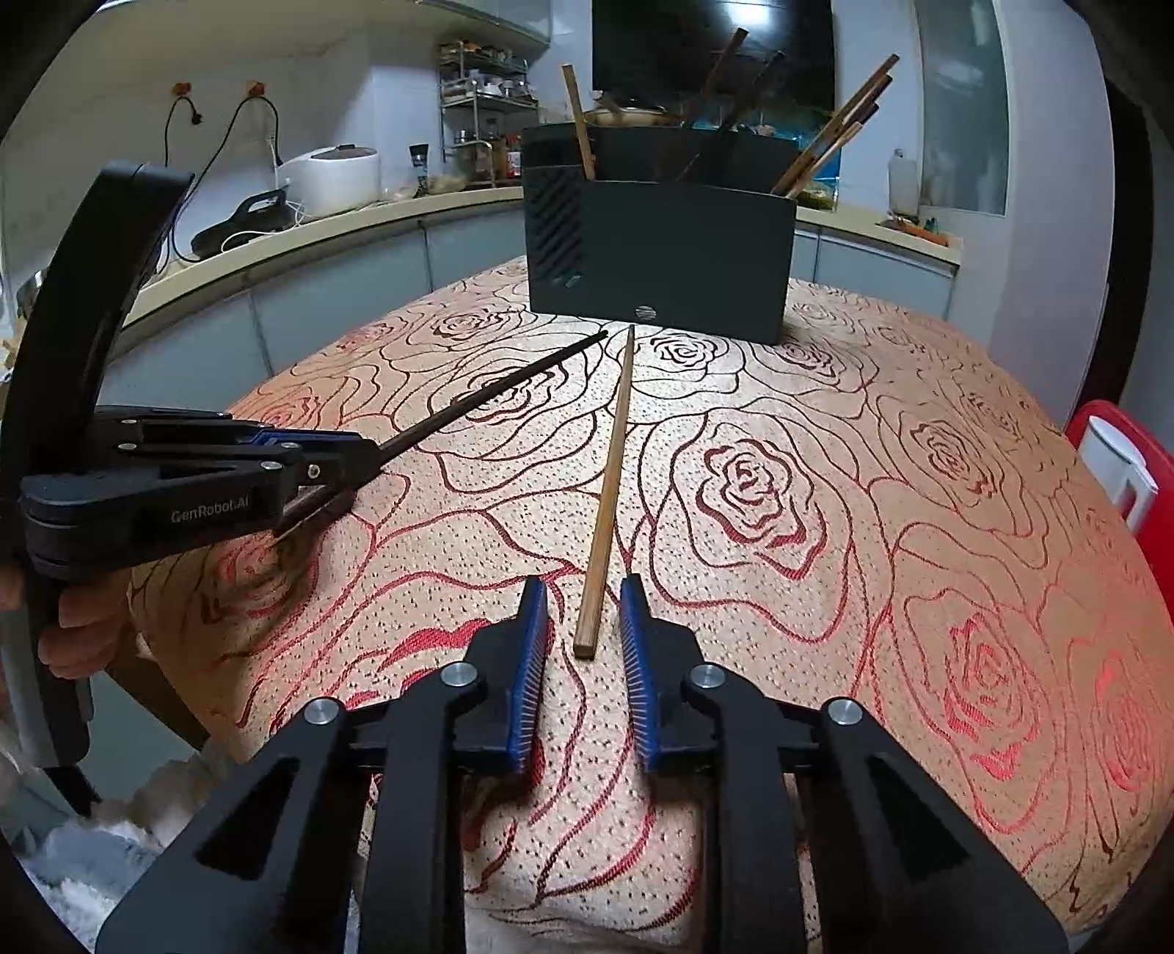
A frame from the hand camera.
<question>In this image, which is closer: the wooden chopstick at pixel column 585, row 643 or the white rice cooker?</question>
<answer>the wooden chopstick</answer>
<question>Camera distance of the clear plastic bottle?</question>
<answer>37 in</answer>
